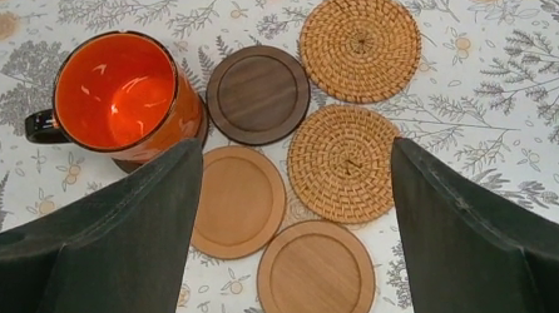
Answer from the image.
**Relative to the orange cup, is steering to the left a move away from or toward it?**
toward

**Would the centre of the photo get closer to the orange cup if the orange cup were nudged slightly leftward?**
no

